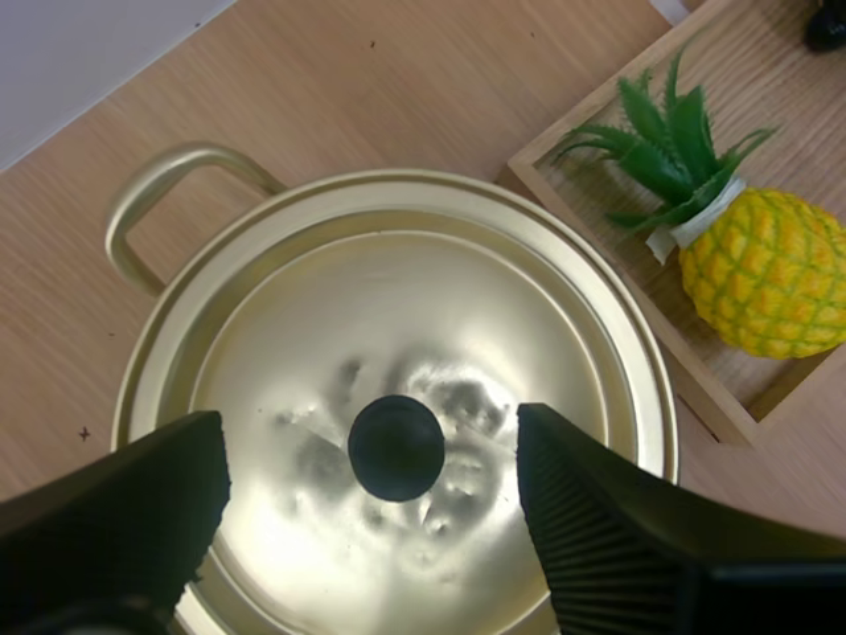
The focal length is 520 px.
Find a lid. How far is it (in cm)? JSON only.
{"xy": [427, 287], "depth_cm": 16.6}
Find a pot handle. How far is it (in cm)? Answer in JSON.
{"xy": [146, 188], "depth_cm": 14.4}
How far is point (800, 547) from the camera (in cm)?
5.4
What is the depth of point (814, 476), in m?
0.237
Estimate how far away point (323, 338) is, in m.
0.162
